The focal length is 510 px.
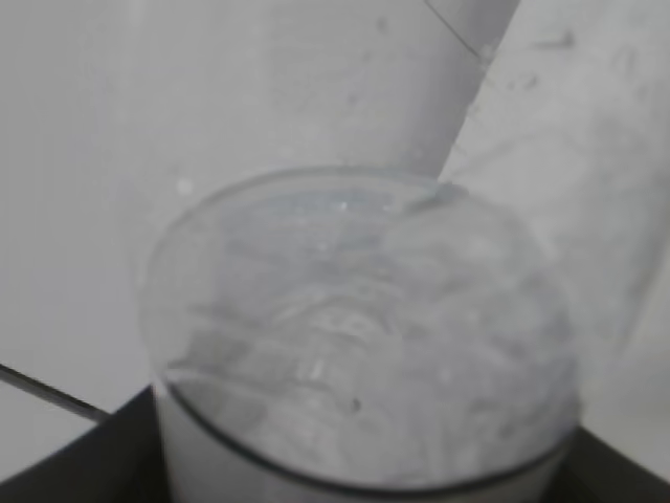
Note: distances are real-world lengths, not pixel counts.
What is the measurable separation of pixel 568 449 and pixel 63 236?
0.255m

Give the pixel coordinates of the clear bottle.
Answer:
[361, 335]

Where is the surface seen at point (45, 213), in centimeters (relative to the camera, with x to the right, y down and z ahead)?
(-14.5, -1.1, 26.1)

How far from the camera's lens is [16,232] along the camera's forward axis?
0.831 ft

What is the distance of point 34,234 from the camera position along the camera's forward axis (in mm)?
257

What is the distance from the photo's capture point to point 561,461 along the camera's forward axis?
0.247 feet

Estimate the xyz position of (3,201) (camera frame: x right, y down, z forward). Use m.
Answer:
(-0.161, -0.016, 0.252)

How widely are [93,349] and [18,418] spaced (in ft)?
0.143

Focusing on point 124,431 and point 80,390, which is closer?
point 124,431

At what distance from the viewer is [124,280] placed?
27.6cm

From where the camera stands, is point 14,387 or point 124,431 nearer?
point 124,431

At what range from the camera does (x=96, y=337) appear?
0.875 feet

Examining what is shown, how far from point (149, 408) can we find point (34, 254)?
0.680 feet

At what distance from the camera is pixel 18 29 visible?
27.3 cm

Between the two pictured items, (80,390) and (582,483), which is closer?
(582,483)

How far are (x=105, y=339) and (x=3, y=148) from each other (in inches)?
4.22

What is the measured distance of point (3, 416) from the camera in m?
0.243

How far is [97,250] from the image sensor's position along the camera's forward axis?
0.271m
